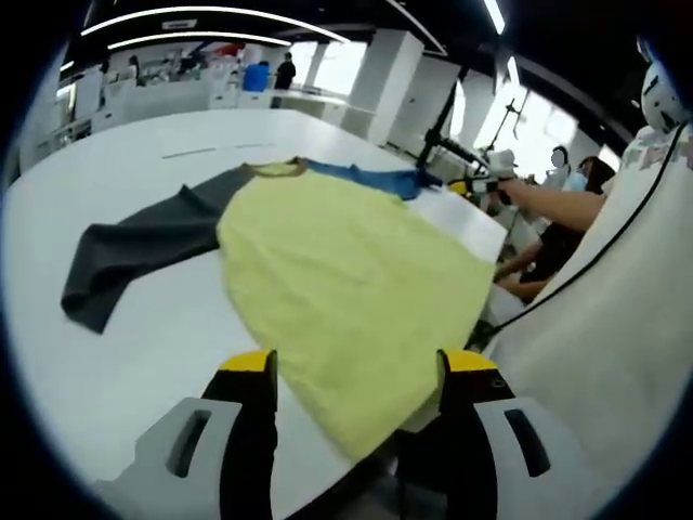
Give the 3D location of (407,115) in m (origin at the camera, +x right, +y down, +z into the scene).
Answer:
(1.124, -3.001, 4.206)

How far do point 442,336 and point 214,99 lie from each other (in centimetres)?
250.5

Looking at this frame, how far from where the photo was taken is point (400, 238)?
0.337m

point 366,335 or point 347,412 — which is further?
point 366,335

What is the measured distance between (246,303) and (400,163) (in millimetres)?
695

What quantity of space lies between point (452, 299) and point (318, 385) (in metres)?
0.197

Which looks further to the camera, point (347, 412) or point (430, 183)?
point (430, 183)

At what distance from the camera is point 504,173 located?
0.448 m

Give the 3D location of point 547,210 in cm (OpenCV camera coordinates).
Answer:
(45.8, -10.6, 40.0)

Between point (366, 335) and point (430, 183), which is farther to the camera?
point (430, 183)

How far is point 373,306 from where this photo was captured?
0.225m

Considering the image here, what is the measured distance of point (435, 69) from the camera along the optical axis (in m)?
3.389

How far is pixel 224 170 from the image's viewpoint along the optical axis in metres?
0.346

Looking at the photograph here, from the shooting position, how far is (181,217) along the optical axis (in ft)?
0.730

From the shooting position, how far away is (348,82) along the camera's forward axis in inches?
161.84

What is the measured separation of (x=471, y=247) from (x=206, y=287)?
1.422 feet

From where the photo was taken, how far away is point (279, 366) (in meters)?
0.151

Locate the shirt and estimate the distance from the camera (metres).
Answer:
[347,276], 0.244 metres
